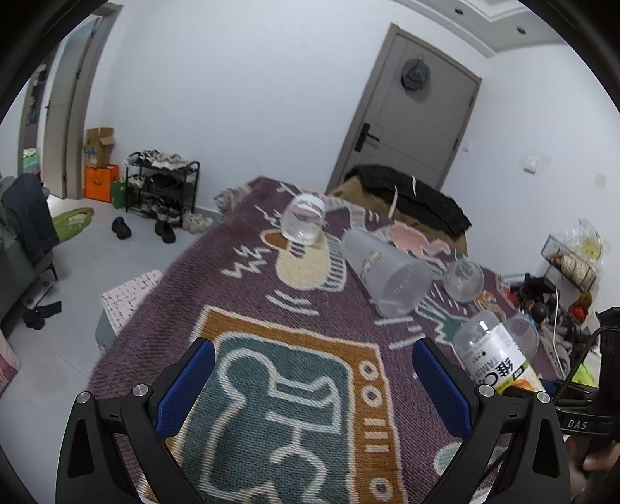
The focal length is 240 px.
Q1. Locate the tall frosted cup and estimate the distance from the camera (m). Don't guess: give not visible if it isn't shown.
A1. (388, 271), 0.26 m

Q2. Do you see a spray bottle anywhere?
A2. No

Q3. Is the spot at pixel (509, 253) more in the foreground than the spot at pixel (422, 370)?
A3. No

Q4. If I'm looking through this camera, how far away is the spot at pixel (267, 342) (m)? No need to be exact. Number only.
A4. 0.20

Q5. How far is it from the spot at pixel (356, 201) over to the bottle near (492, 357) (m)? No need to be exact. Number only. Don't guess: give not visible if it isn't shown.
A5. 0.66

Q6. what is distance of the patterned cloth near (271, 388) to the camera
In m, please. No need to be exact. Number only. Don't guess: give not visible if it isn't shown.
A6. 0.17

